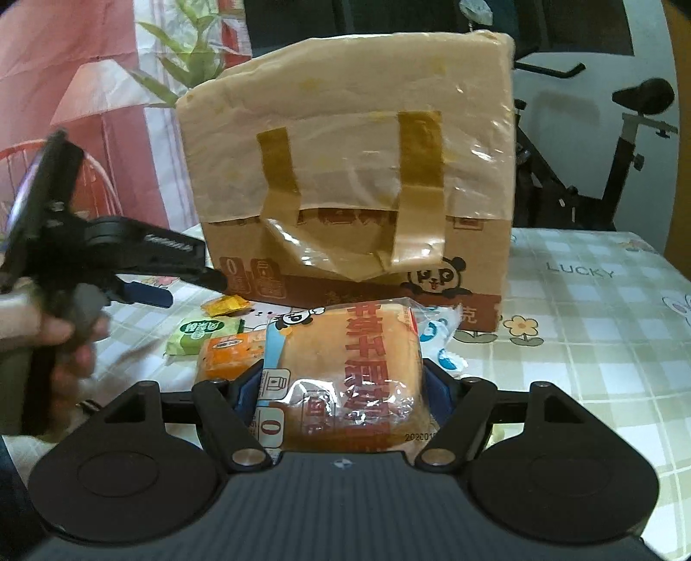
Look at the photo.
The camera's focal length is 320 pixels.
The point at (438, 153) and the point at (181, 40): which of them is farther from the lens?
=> the point at (181, 40)
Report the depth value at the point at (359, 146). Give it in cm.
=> about 20.3 cm
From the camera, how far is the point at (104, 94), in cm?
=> about 41.7 cm
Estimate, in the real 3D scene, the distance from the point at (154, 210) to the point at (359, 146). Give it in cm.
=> about 58.5 cm
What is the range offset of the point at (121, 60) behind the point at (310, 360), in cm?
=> about 29.9 cm
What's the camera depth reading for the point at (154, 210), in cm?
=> about 60.2 cm
